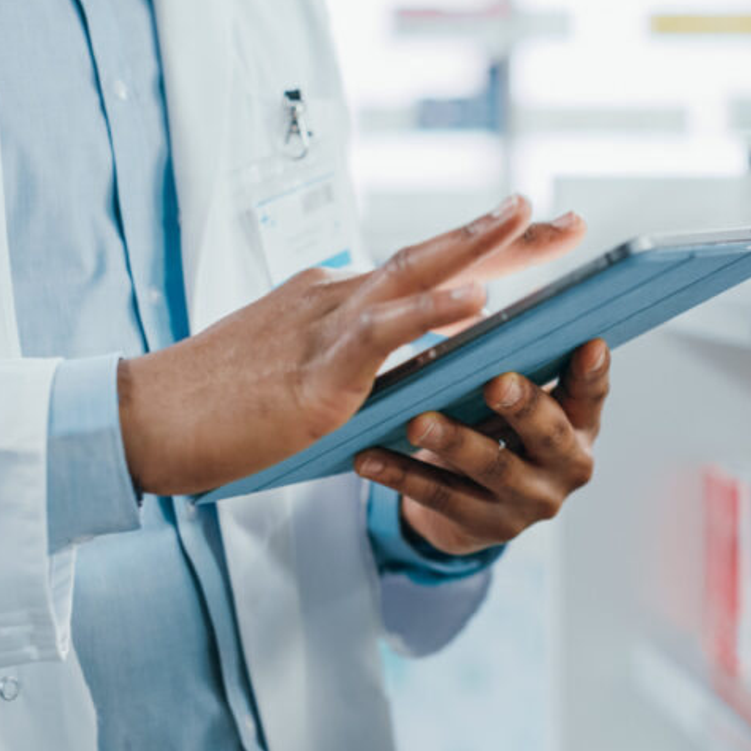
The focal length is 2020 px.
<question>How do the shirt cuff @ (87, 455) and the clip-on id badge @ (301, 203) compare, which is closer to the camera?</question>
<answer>the shirt cuff</answer>
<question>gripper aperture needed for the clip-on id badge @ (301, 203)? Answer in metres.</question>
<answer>0.054 metres</answer>
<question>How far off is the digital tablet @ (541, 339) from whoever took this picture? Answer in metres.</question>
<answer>0.789 metres</answer>
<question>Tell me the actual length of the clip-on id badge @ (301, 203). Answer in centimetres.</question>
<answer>9.1 centimetres</answer>
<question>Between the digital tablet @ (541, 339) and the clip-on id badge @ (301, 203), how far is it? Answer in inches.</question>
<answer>11.4 inches</answer>
